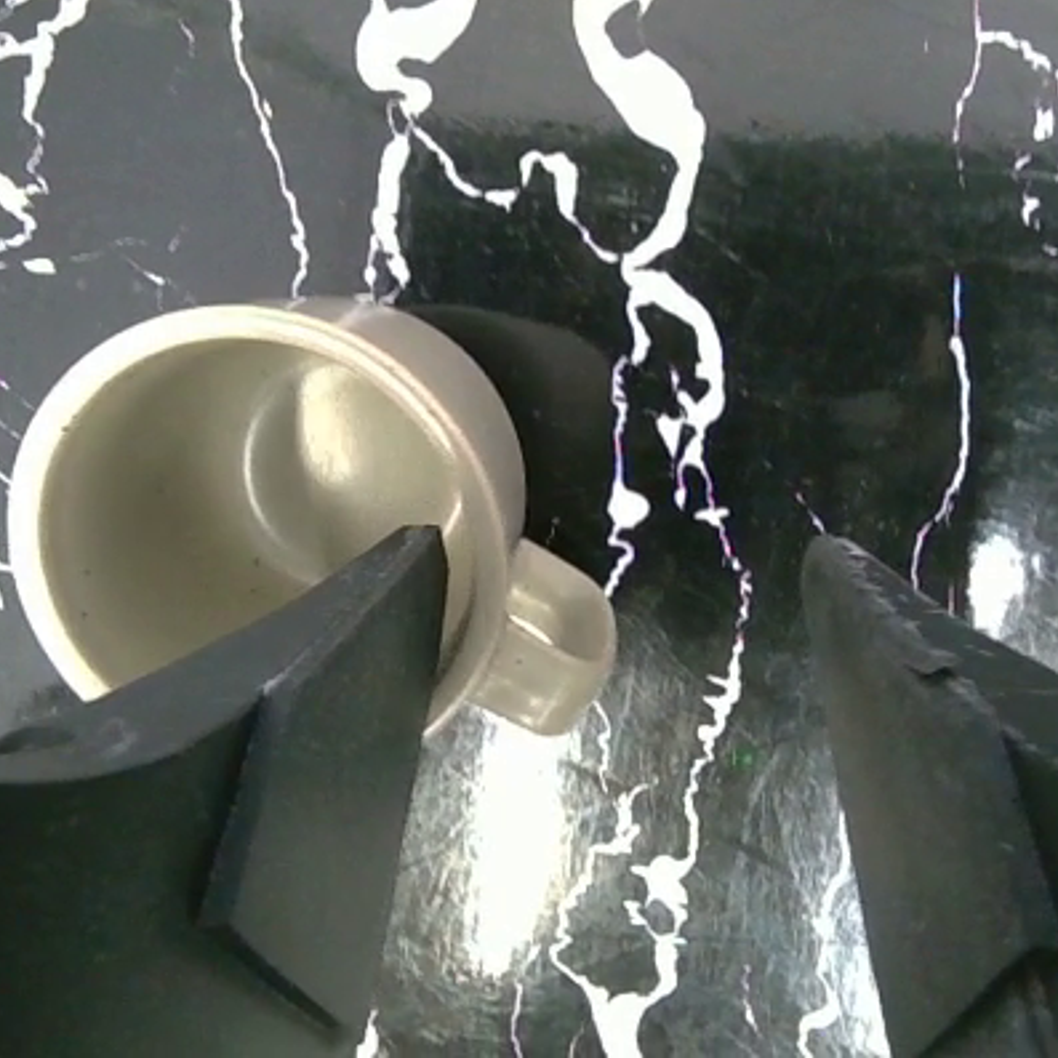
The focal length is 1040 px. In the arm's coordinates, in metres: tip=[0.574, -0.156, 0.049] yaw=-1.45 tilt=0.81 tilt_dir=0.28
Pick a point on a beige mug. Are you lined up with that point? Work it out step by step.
Beige mug: at (222, 497)
Where the gripper would land if lowered vertically: (658, 525)
Error right in the picture ~ -0.070 m
Error up in the picture ~ 0.005 m
Picture right, in the arm's axes = (cos(yaw), sin(yaw)) = (cos(-1.45), sin(-1.45)) = (0.121, -0.993)
Picture up, in the arm's axes = (-sin(yaw), cos(yaw)) = (0.993, 0.121)
Move = error right * picture right + error up * picture up = -0.070 * (0.121, -0.993) + 0.005 * (0.993, 0.121) = (-0.004, 0.070) m
Goal = tip + move = (0.574, -0.156) + (-0.004, 0.070) = (0.570, -0.086) m
Distance to move = sqrt((-0.004)**2 + 0.070**2) = 0.070 m
Lined up (within 0.02 m)? 0.070 >= 0.02, so no
